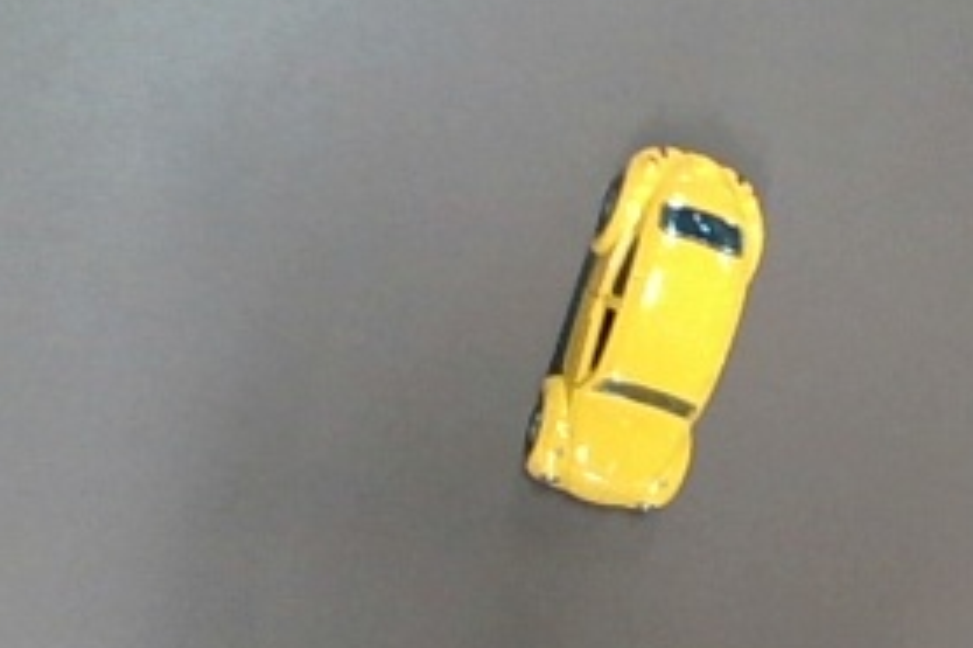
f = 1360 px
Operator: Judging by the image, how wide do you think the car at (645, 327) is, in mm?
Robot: 46 mm
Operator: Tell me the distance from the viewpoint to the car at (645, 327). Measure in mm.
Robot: 384 mm
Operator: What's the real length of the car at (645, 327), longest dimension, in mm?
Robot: 108 mm
